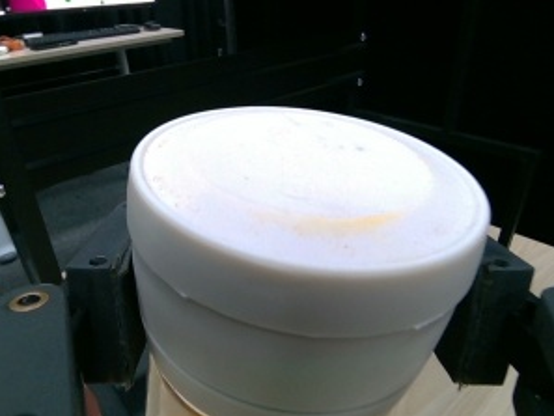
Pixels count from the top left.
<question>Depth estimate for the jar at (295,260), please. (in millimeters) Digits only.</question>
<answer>52</answer>
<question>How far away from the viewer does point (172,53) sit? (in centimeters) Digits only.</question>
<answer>205.6</answer>
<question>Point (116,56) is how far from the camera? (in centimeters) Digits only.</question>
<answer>168.8</answer>
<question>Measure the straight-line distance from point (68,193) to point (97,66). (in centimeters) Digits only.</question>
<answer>63.2</answer>
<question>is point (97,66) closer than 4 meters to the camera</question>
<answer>Yes</answer>
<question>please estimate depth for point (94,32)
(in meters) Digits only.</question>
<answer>1.437</answer>
